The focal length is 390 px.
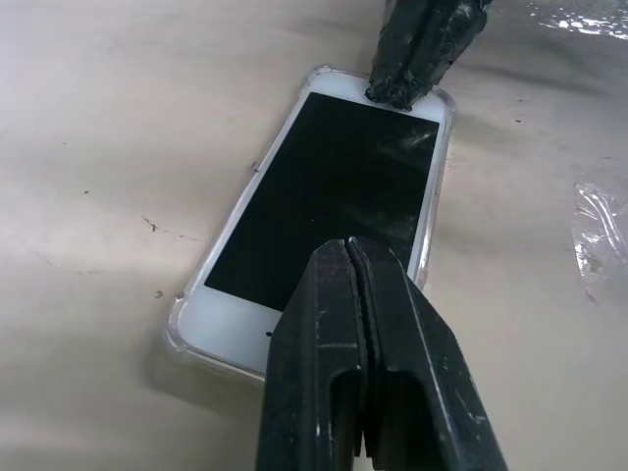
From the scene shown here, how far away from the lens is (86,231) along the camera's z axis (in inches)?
4.41

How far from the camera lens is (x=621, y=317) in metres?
0.103

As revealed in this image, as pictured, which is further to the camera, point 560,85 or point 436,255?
point 560,85

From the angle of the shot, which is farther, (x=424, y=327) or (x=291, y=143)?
(x=291, y=143)

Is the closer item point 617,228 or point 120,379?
point 120,379

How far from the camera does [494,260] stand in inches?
4.45

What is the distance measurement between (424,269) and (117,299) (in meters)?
0.082

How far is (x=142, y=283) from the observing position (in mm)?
103

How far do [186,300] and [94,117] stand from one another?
0.276 feet

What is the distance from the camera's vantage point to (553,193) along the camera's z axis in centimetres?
12.8

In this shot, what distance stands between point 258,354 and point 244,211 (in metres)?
0.045

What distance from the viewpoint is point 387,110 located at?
0.139 meters

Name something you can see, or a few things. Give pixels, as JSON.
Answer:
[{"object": "thin clear plastic phone case", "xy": [175, 324]}]

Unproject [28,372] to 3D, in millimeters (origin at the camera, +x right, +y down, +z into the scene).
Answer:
(-67, 32, 89)

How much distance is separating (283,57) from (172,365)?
0.408ft

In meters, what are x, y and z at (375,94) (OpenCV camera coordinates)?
(0.022, -0.051, 0.138)

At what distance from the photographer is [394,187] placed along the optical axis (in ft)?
0.398

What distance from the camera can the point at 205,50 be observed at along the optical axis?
160 millimetres
